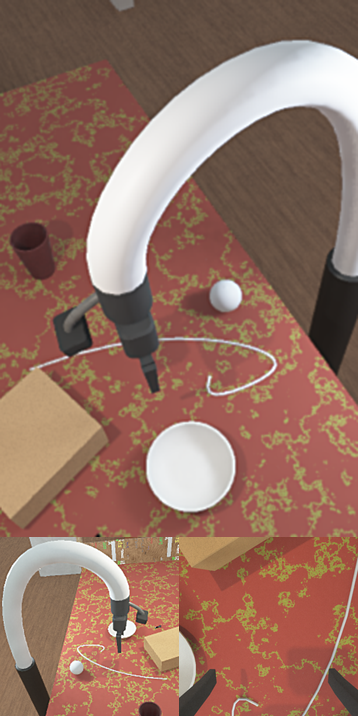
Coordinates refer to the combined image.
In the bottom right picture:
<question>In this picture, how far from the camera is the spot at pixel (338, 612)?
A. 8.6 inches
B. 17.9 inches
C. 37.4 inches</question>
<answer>A</answer>
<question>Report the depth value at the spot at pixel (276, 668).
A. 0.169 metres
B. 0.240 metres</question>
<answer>B</answer>
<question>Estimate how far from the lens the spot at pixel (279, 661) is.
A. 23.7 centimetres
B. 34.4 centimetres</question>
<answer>A</answer>
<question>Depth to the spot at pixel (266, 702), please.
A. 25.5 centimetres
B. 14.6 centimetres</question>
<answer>A</answer>
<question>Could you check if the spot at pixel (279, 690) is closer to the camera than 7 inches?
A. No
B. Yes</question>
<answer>A</answer>
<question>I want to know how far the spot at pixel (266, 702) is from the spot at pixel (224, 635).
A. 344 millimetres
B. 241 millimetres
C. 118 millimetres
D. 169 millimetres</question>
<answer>C</answer>
